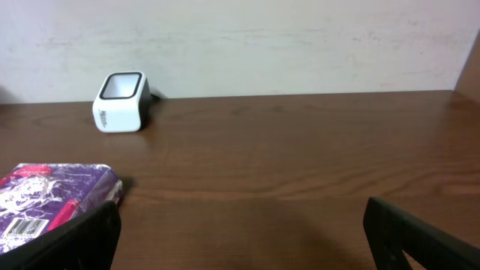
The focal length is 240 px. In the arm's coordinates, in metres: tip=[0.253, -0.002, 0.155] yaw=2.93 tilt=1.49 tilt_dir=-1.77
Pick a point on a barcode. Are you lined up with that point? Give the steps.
Barcode: pixel (25, 228)
Spot straight below the gripper: below the image
Gap right in the image ≈ -0.202 m
Gap up in the image ≈ 0.084 m
Image right, in the arm's axes = (cos(yaw), sin(yaw)) = (cos(2.93), sin(2.93)) = (-0.978, 0.210)
Image up, in the arm's axes = (-sin(yaw), cos(yaw)) = (-0.210, -0.978)
Move = gap right · image right + gap up · image up = -0.202 · (-0.978, 0.210) + 0.084 · (-0.210, -0.978) = (0.180, -0.125) m
Target = tip + move = (0.253, -0.002) + (0.180, -0.125) = (0.433, -0.127) m
Length of the move = √(0.180² + (-0.125)²) = 0.219 m
Lined up (within 0.02 m)? 0.219 ≥ 0.02, so no
